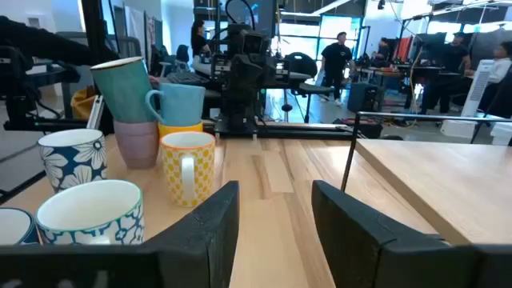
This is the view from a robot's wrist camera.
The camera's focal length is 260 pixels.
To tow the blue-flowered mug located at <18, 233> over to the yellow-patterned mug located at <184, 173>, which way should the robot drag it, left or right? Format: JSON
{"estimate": "right"}
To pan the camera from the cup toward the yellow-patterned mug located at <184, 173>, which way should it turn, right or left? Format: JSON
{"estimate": "right"}
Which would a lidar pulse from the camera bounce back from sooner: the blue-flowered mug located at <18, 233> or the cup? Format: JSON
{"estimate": "the blue-flowered mug"}
